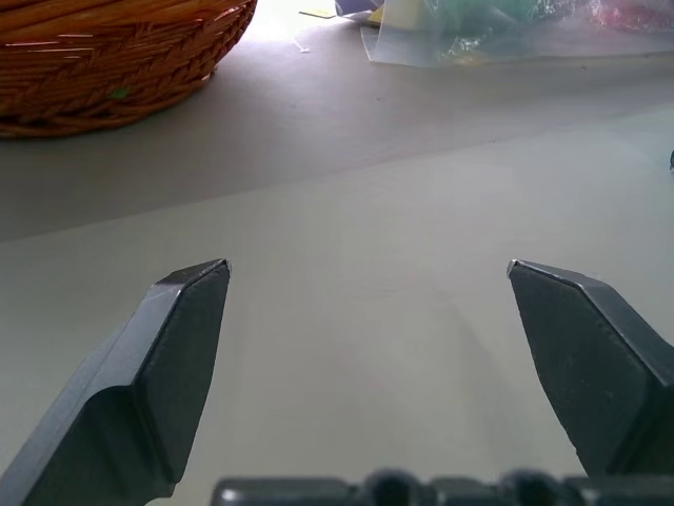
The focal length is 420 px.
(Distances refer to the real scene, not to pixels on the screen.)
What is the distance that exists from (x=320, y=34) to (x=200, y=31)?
0.195m

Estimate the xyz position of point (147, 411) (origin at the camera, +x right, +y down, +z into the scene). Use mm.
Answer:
(-28, 23, 61)

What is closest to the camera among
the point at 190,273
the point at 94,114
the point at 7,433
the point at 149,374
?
the point at 149,374

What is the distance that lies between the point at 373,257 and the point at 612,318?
0.112m

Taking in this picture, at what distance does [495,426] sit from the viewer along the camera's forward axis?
119 millimetres

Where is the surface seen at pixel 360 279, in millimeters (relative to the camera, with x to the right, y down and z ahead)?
(10, 9, 167)

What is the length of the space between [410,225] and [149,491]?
152 millimetres

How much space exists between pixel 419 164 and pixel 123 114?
173mm

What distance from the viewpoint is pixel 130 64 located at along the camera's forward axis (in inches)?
8.35

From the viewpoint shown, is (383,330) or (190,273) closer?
(190,273)

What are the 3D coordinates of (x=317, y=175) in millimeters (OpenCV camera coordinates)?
(-10, -44, 223)

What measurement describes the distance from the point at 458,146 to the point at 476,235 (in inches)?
3.36

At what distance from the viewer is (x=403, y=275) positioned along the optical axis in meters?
0.169

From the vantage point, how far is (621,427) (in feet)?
0.214

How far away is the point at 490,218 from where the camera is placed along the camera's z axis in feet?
0.655

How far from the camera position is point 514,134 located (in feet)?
0.865

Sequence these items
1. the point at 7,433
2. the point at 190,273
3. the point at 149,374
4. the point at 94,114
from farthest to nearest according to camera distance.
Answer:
1. the point at 94,114
2. the point at 7,433
3. the point at 190,273
4. the point at 149,374

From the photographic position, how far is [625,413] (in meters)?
0.065

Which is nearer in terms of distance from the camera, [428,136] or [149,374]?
[149,374]

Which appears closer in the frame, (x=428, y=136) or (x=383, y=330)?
(x=383, y=330)

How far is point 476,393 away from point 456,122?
7.84 inches

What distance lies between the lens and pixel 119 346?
6.4 centimetres

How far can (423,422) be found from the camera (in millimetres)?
122
